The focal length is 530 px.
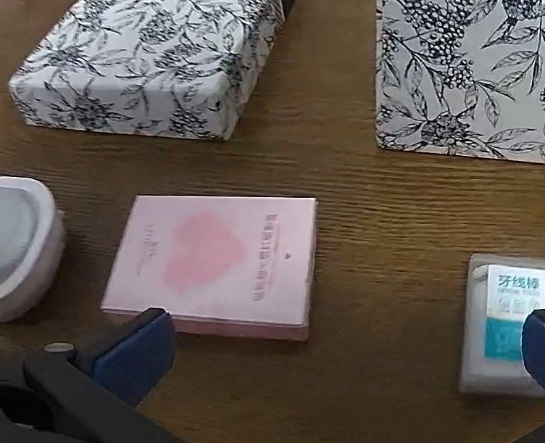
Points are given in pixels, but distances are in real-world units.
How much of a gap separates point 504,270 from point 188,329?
0.138m

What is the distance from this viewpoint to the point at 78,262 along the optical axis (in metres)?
0.273

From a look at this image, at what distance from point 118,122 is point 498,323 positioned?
24.1 cm

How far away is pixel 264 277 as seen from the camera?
0.233 m

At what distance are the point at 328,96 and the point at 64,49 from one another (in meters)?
0.180

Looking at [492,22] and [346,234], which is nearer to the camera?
[492,22]

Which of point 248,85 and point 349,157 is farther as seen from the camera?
point 248,85

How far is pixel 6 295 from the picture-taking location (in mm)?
233

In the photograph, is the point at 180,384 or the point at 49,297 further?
the point at 49,297

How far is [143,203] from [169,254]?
3.6 centimetres

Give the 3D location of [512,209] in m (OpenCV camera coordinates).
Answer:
(0.119, -0.005, 0.252)

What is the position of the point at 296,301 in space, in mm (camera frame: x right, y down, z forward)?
(10, 33, 223)

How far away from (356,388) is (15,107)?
1.025 feet

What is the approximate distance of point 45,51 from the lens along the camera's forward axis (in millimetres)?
335

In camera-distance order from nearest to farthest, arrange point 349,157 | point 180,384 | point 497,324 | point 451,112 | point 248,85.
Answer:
point 497,324
point 180,384
point 451,112
point 349,157
point 248,85

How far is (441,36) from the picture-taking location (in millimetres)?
218

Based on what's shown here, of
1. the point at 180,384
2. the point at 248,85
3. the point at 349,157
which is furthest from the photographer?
the point at 248,85

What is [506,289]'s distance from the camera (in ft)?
0.660

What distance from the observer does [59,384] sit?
78mm

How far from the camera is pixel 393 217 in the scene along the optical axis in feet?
0.856

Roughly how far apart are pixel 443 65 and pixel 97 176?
202mm

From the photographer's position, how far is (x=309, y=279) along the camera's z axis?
0.231 meters

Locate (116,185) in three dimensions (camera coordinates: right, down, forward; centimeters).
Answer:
(-9.0, -2.0, 30.2)
